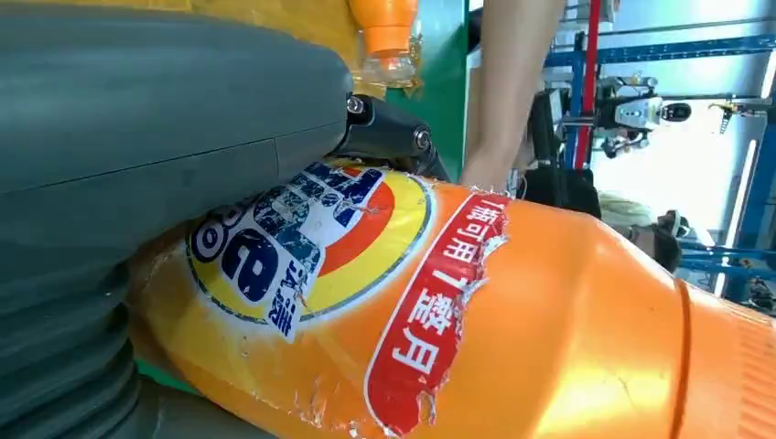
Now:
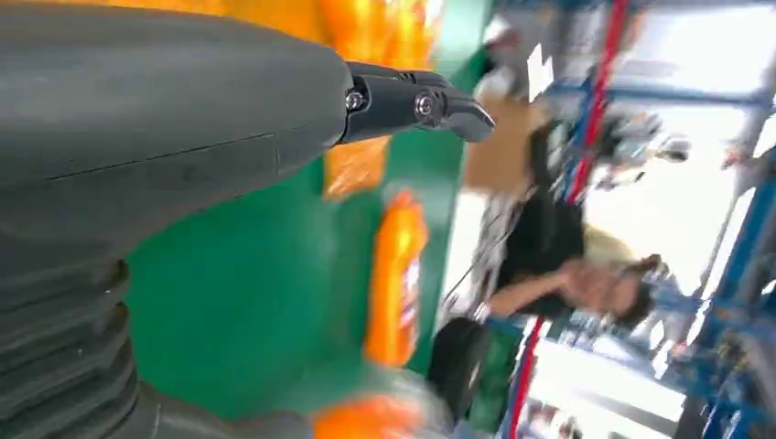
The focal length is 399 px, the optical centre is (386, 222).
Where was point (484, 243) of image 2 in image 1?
hidden
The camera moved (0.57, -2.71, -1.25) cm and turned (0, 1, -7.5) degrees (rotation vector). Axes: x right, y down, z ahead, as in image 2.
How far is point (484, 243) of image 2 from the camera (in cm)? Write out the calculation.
In image 1: hidden, so can't triangulate
Depth by eye ≈ 116.8 cm
